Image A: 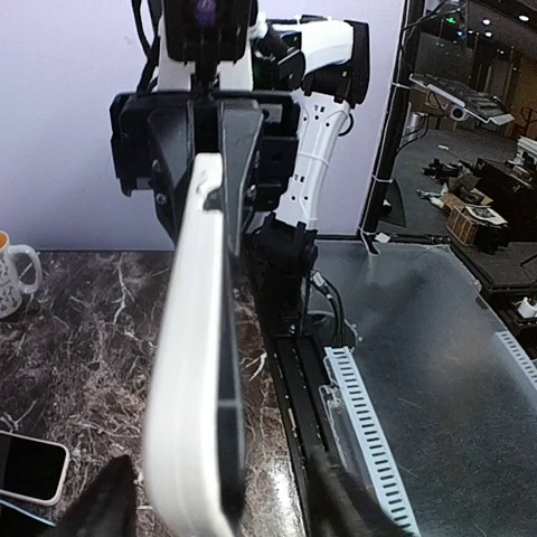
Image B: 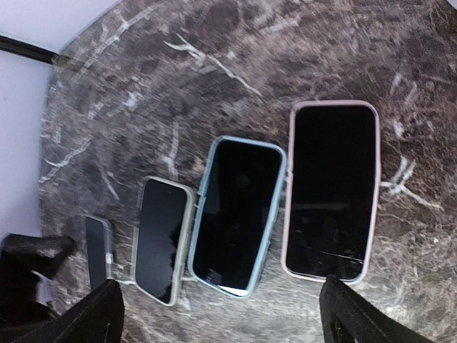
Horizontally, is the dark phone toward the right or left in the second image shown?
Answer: Right.
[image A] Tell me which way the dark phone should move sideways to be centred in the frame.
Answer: Right.
